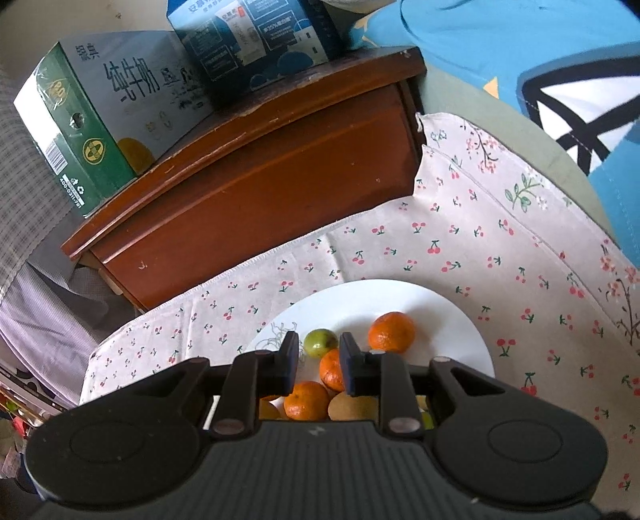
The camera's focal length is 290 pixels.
**Looking at this photo, is point 303,71 or point 394,117 farther from where the picture was taken?**
Point 303,71

**Quick check: how far is point 68,356 from point 431,165?**
About 29.6 in

**In this image, which is closer: point 68,356 or point 110,153?**
Point 110,153

**Estimate the real-world distance between point 110,153 and point 303,71.**
About 11.1 in

